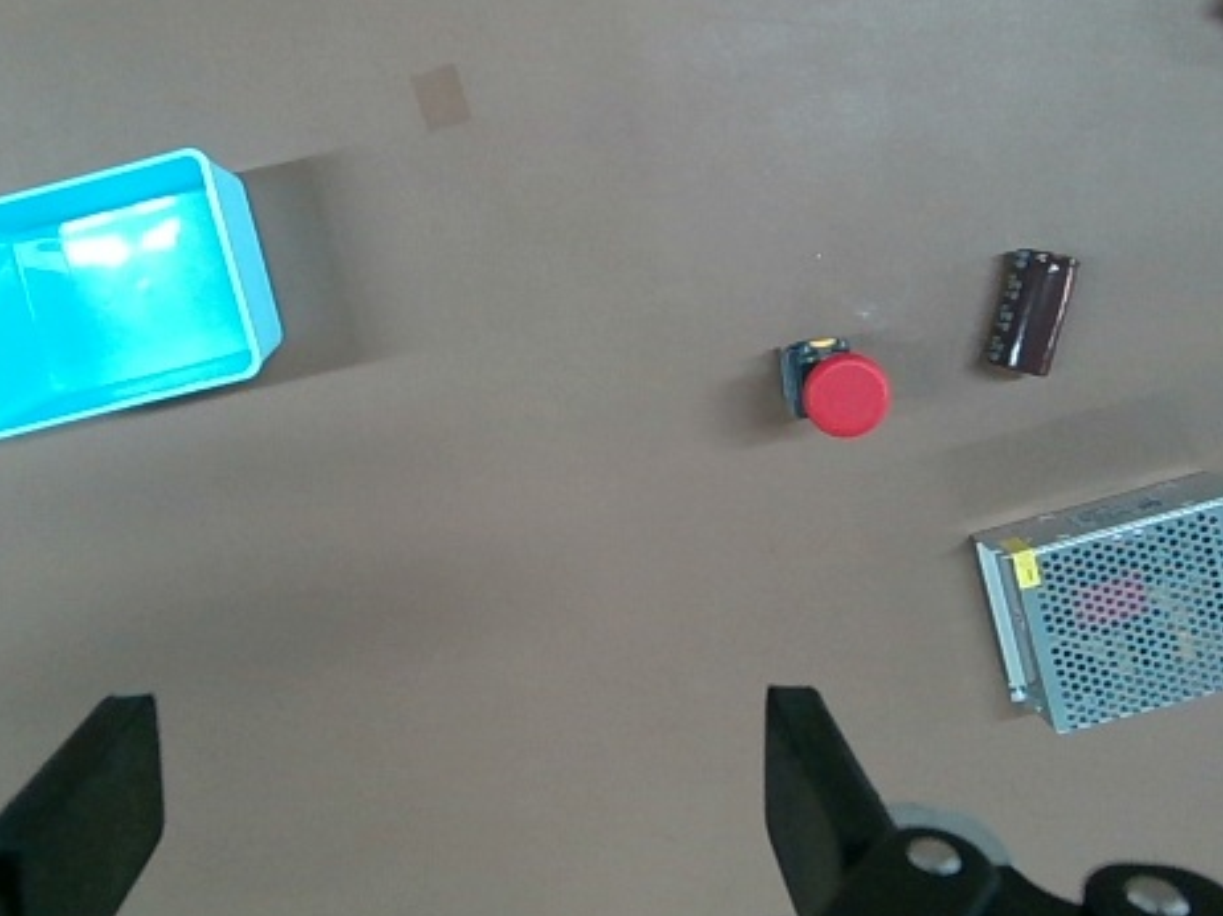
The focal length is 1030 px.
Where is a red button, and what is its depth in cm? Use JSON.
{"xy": [851, 382], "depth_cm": 46.1}
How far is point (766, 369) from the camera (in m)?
0.536
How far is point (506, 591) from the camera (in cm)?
55.2
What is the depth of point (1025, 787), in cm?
55.4
